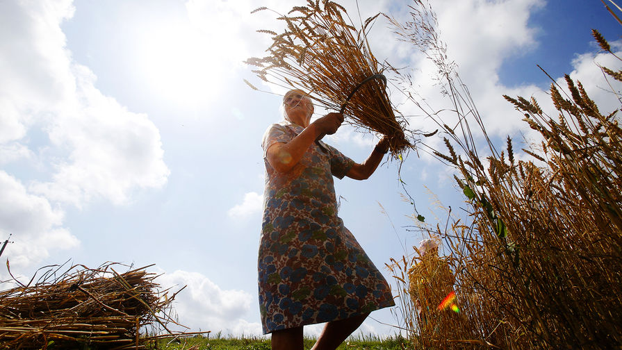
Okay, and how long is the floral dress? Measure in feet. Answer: I make the floral dress about 3.1 feet.
